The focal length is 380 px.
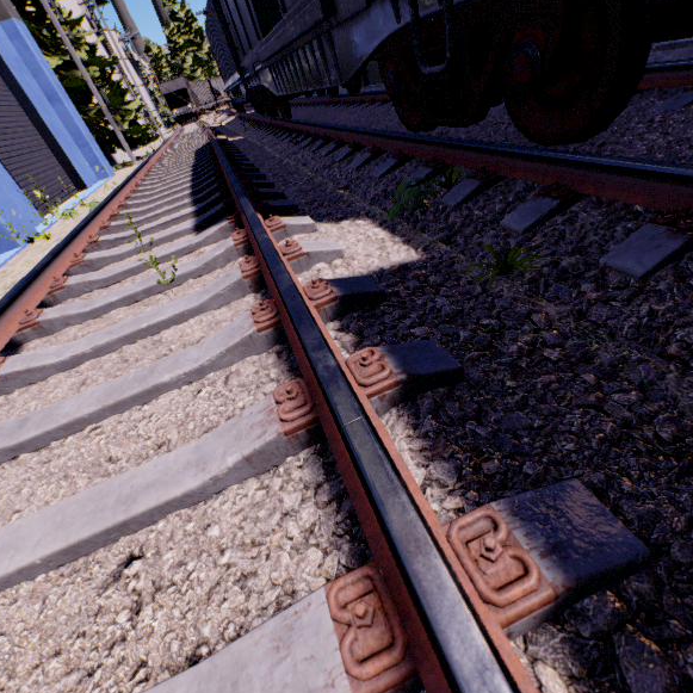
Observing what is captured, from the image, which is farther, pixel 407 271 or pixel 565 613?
pixel 407 271

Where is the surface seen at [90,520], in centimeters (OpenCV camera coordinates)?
(-89, 61, 132)

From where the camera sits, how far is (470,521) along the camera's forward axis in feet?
2.87

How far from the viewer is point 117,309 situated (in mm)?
3147

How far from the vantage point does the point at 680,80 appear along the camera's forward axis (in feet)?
11.3

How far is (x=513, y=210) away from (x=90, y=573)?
291 cm

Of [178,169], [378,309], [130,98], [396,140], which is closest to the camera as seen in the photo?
[378,309]

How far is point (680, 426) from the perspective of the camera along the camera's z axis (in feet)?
3.86

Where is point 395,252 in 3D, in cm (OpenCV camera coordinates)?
(35, -67, 273)

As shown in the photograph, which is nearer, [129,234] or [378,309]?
[378,309]

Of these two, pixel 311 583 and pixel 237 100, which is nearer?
pixel 311 583

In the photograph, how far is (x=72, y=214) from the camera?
8906 millimetres

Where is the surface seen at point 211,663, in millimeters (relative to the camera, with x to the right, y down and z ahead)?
(-311, 735, 866)

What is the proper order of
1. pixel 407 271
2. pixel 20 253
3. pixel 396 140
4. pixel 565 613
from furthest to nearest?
pixel 20 253 → pixel 396 140 → pixel 407 271 → pixel 565 613

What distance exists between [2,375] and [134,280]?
151 cm

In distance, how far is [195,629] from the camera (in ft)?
3.36

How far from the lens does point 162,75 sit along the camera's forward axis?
68.0m

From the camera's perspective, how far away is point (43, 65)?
13.7 m

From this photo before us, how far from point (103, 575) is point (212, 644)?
1.71 feet

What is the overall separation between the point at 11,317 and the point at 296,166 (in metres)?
4.84

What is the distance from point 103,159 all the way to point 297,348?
61.3 ft

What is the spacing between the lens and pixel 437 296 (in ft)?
6.84

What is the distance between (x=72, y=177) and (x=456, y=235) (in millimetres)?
16157
